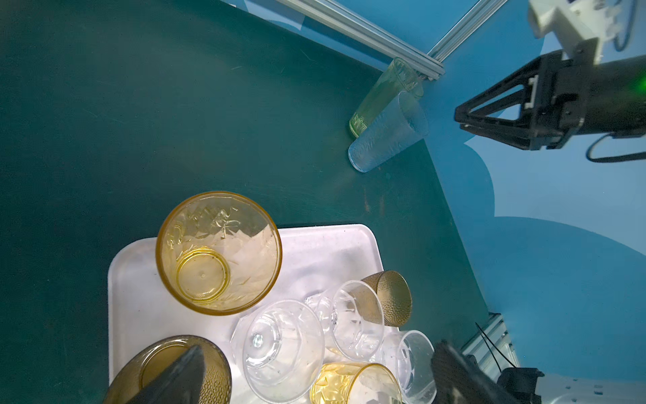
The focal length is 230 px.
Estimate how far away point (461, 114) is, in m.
0.253
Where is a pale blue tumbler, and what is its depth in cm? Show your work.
Position in the image: (398, 128)
Endpoints: (374, 120), (400, 152)
Apparent span = √((400 − 374)² + (152 − 120)²) = 41 px
Physical span ≈ 7.1 cm
Depth = focal length × physical span ÷ apparent span = 230 × 7.1 ÷ 41 = 39.8 cm
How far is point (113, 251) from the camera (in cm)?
23.0
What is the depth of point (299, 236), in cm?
35.1
